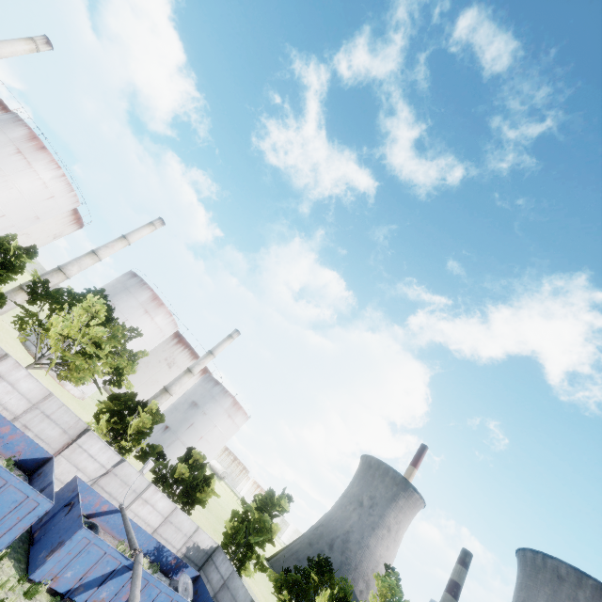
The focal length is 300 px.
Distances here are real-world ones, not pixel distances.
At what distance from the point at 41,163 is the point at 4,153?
347 centimetres

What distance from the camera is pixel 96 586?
13180 mm

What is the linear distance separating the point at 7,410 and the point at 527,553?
10546cm

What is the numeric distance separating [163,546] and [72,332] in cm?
1510

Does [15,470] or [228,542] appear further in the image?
[228,542]

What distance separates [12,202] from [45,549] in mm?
43177

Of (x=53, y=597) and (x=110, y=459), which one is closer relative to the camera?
(x=53, y=597)

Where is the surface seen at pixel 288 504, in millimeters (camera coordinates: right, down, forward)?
(-1178, 18891, 27922)

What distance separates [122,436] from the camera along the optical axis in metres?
21.3

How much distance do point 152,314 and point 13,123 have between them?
29.3 meters

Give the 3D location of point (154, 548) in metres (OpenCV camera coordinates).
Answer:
(-9.11, 15.44, 18.75)

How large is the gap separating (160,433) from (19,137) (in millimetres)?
47510

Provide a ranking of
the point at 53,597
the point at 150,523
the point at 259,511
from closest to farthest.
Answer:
the point at 53,597
the point at 150,523
the point at 259,511

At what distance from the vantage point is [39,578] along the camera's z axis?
39.0 ft

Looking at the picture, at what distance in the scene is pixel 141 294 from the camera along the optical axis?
47531 millimetres

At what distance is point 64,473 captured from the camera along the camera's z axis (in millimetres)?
17922

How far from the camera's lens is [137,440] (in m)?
20.5

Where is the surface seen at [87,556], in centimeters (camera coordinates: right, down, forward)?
(-915, 1097, 1293)

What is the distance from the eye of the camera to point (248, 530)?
26328 mm

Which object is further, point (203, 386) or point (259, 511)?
point (203, 386)

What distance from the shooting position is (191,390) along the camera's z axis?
5938cm

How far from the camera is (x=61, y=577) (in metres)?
12.4

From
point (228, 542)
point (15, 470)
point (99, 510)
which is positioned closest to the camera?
point (15, 470)
